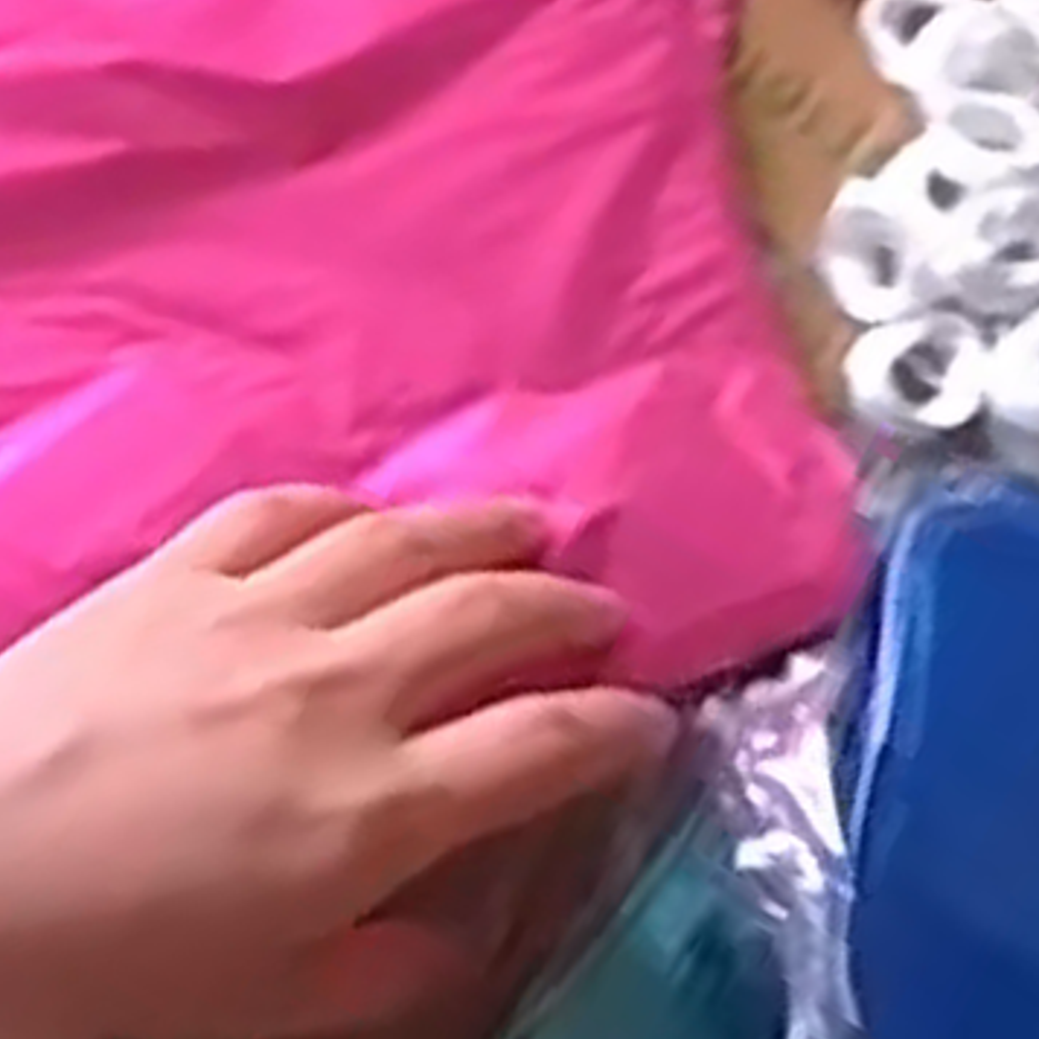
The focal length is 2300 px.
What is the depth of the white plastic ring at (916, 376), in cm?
47.4
